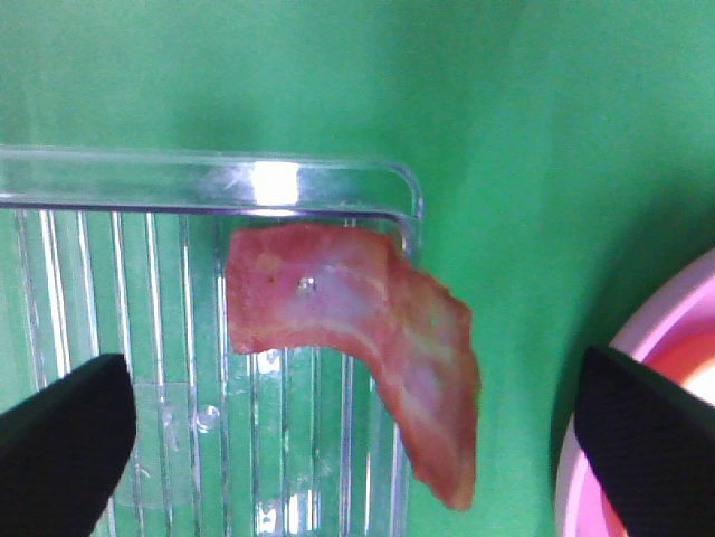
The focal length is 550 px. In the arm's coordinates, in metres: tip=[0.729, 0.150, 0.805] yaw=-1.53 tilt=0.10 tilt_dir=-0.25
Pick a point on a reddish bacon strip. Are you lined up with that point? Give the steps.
Reddish bacon strip: pixel (308, 284)
Where the gripper would land: (346, 288)
Error right in the image ≈ -0.012 m
Error up in the image ≈ 0.000 m
Image right, in the arm's axes = (cos(yaw), sin(yaw)) = (cos(-1.53), sin(-1.53)) = (0.041, -0.999)
Image up, in the arm's axes = (-sin(yaw), cos(yaw)) = (0.999, 0.041)
Move = error right × image right + error up × image up = -0.012 × (0.041, -0.999) + 0.000 × (0.999, 0.041) = (0.000, 0.012) m
New position = tip + move = (0.729, 0.150) + (0.000, 0.012) = (0.729, 0.162) m
Length of the move = √(0.000² + 0.012²) = 0.012 m
Lined up (within 0.02 m)? 0.012 < 0.02, so yes
